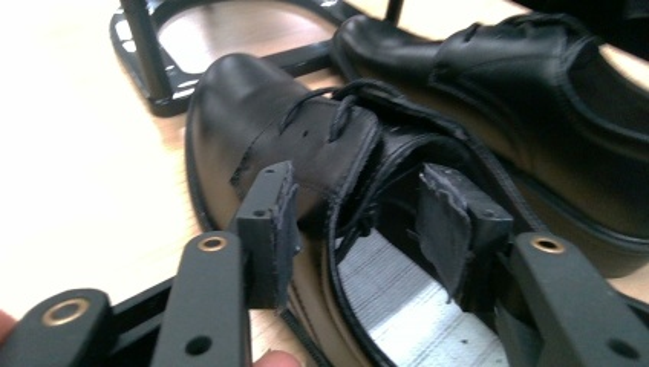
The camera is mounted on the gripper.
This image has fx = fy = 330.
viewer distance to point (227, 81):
205 millimeters.
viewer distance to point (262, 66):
219 millimeters.
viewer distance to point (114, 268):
177 millimeters.
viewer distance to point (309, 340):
130 millimeters.
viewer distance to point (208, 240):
72 millimeters.
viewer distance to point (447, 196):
89 millimeters.
